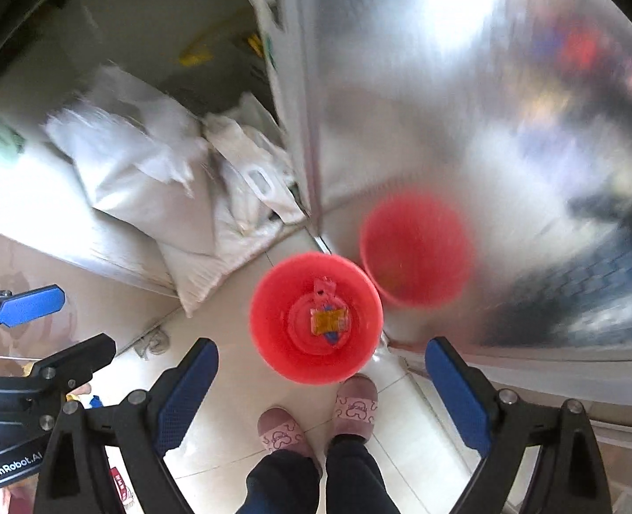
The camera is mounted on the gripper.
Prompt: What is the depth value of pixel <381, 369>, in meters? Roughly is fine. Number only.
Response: 0.63

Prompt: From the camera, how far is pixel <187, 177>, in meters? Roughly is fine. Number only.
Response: 0.33

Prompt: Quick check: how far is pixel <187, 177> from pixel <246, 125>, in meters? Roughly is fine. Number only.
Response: 0.14

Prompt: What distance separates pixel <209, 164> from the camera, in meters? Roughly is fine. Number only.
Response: 0.39

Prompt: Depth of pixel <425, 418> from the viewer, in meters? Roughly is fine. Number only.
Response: 0.57

